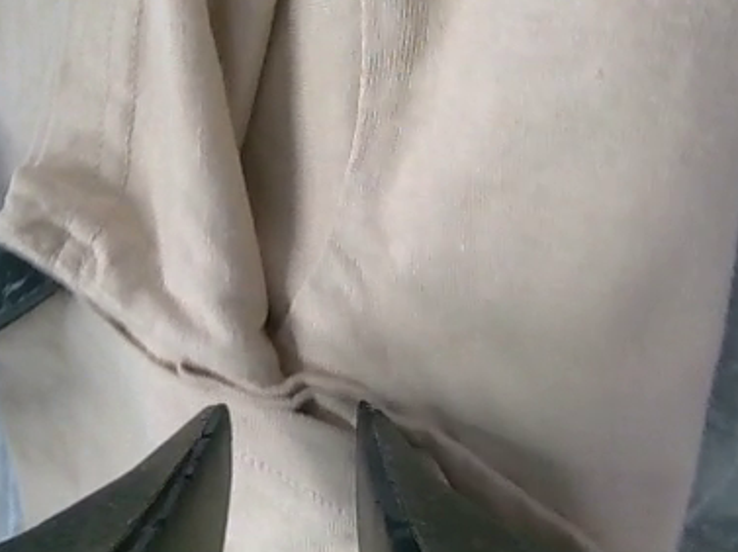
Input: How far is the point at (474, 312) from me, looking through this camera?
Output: 12.2 cm
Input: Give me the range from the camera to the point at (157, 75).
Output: 14.9 cm
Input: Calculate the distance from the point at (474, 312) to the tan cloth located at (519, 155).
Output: 2.6 cm
